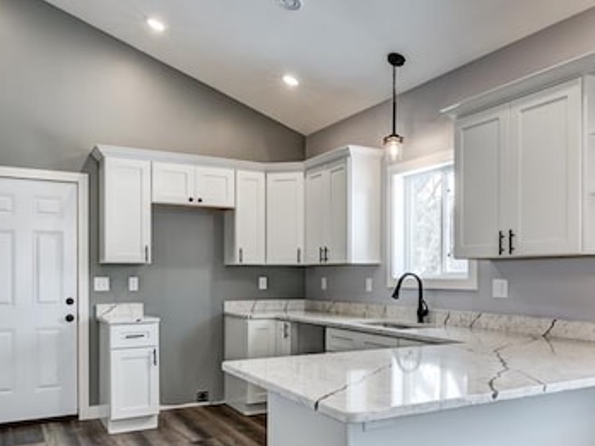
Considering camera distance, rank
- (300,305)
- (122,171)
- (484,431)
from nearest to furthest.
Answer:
(484,431) < (122,171) < (300,305)

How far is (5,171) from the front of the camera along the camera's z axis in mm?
4869

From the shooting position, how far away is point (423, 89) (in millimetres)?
4479

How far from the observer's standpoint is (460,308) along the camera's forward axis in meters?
3.96

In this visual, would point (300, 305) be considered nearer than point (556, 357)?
No

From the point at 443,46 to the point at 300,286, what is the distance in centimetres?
291

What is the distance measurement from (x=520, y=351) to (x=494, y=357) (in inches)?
11.4

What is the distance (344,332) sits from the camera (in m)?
4.16

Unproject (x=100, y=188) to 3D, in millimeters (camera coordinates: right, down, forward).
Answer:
(-1702, -279, 5140)

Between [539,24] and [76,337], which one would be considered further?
[76,337]

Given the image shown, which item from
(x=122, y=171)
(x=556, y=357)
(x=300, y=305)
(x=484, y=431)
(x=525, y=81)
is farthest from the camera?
(x=300, y=305)

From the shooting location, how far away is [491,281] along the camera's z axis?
3.71 metres

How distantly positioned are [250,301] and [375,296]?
141 cm

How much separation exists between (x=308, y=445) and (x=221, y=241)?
3.78 m

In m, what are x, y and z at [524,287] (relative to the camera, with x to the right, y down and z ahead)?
(1.42, 0.41, 3.46)

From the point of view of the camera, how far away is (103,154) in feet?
16.1

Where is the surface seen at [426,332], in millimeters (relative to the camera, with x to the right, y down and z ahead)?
(840, 712, 3608)

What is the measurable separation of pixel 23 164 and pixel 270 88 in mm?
2205

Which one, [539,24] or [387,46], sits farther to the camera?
[387,46]

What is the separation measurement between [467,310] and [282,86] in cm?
265

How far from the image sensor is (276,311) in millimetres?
5696

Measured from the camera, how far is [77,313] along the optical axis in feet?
16.4

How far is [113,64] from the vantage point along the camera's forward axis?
536 centimetres
